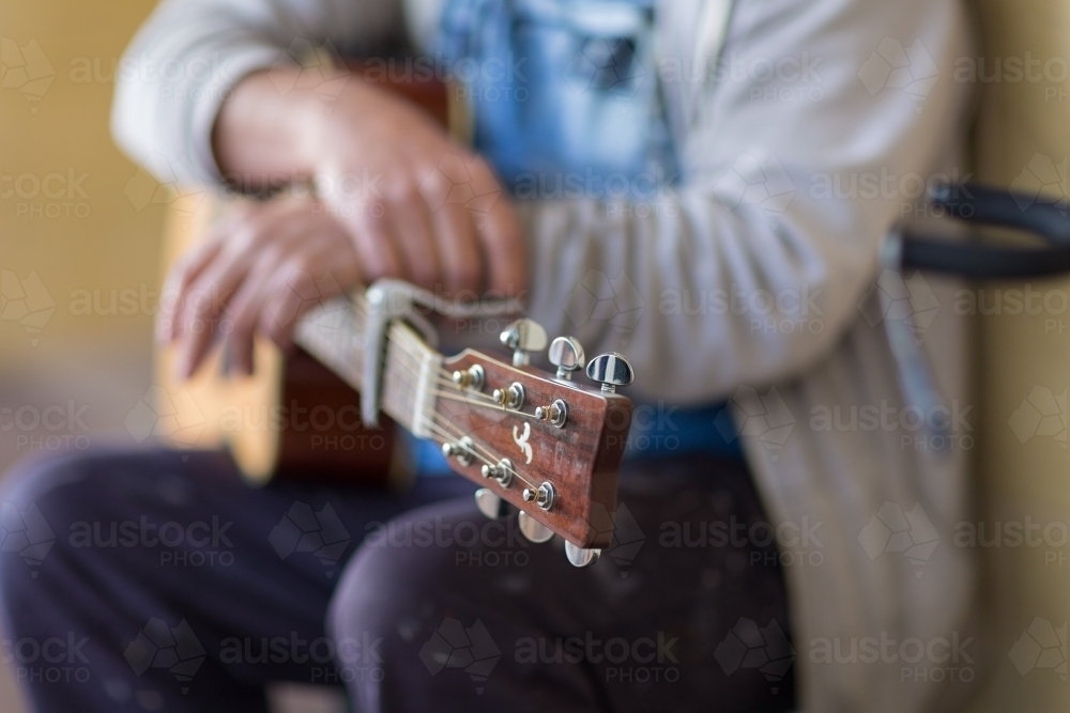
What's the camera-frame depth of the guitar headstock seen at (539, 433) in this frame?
79.8 centimeters.
